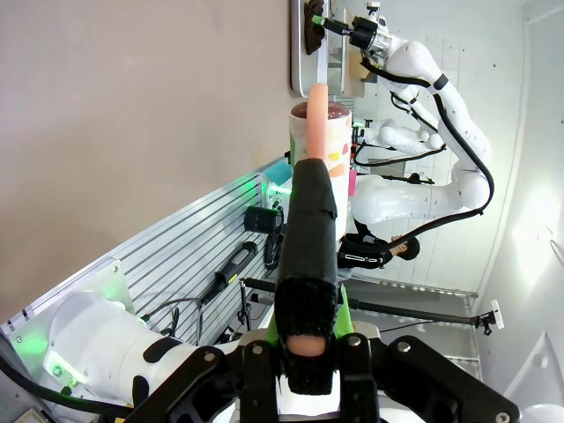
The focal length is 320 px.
From the camera's viewpoint, the closer of pixel (219,124) and pixel (378,116) is pixel (219,124).
Measured from the camera, the closer of pixel (379,282) and pixel (274,383) is pixel (274,383).
In the depth comparison of pixel (409,48) and pixel (81,174), the closer one is pixel (81,174).
The range from the camera to pixel (515,156) is 3191 millimeters.
Measured in 3D, the distance from pixel (81,174) to pixel (515,156) is 4302 millimeters.
